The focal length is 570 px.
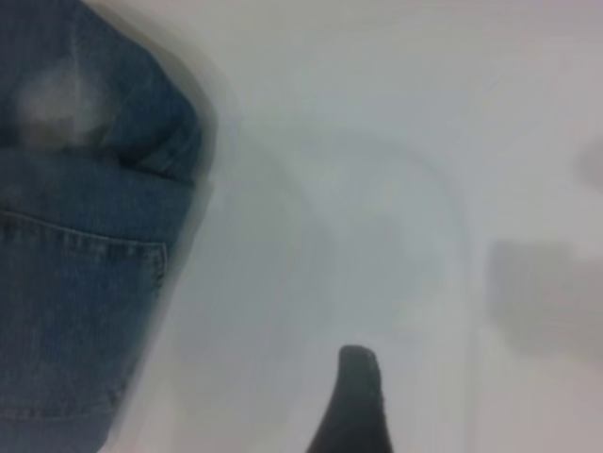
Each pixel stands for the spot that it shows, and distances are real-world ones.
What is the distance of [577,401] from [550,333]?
36 millimetres

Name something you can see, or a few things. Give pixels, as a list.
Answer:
- denim (75,283)

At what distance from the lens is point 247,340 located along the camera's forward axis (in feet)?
1.18

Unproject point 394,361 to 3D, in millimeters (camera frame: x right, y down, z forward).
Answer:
(56, 74, 327)

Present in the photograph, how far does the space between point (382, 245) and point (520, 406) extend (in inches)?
4.38

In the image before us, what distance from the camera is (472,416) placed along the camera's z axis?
12.29 inches

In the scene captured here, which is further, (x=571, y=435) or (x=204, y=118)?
(x=204, y=118)

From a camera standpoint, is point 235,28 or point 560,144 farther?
point 235,28

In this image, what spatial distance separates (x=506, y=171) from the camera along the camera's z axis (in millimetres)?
310

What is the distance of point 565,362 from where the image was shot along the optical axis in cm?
29.6

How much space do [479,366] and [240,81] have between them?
8.79 inches

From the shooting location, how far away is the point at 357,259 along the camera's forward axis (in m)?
0.34

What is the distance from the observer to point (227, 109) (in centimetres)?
37.1

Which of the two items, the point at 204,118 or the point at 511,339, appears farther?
the point at 204,118

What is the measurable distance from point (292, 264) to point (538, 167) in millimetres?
147

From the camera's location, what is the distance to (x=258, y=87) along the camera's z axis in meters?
0.36

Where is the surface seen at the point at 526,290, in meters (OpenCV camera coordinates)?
(0.121, 0.030, 0.304)

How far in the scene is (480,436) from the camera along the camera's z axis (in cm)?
31.0
